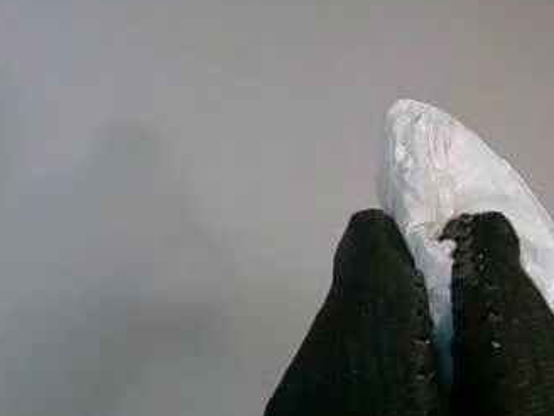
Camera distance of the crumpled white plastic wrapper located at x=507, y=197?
It's about 11 centimeters away.
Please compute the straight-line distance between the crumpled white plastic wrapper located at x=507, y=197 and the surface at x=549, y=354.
It's about 5 centimeters.
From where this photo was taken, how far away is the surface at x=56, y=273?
The surface at x=56, y=273 sits about 24 centimeters away.
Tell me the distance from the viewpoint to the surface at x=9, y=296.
That's 23 centimeters.
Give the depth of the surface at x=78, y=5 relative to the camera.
35 centimeters, roughly.
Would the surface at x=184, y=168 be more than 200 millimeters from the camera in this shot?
yes
